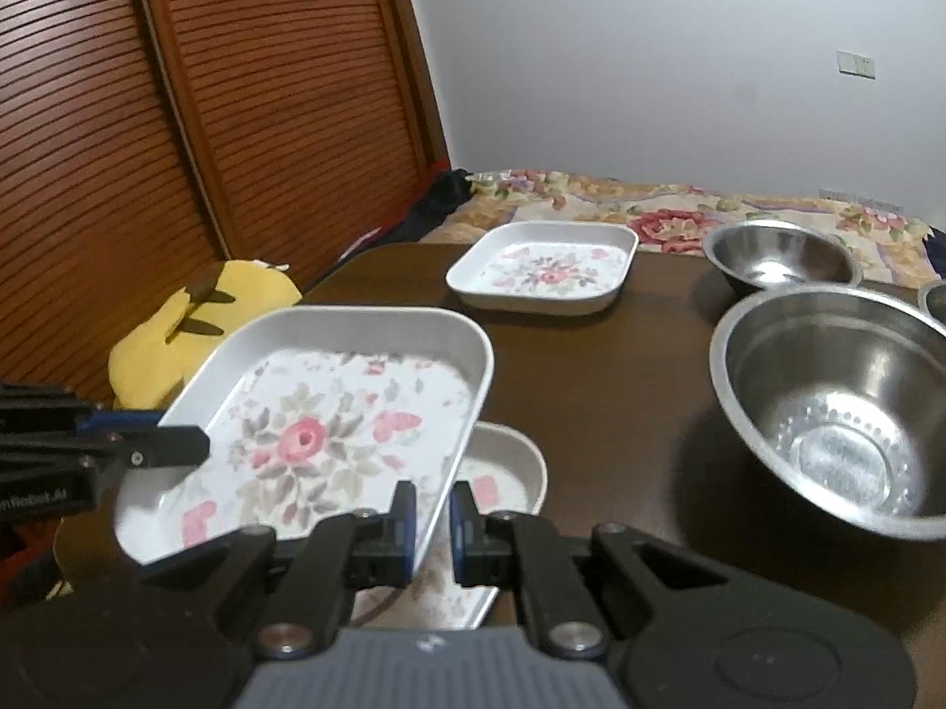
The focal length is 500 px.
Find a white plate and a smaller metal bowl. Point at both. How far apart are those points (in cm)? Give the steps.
White plate: at (547, 267), depth ~ 42.4 cm
Smaller metal bowl: at (759, 255), depth ~ 33.7 cm
Difference in the image plane ~ 16.9 cm
Depth difference = 42.4 - 33.7 = 8.7 cm
Straight-line distance = sqrt(difference in the image plane**2 + depth difference**2) = sqrt(16.9**2 + 8.7**2) = 19.0 cm
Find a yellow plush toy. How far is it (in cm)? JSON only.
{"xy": [149, 367], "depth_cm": 66.5}
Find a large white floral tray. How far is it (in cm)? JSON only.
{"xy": [320, 406], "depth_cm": 20.0}
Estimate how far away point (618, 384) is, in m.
0.286
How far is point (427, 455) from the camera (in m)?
0.170
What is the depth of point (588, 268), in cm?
40.8
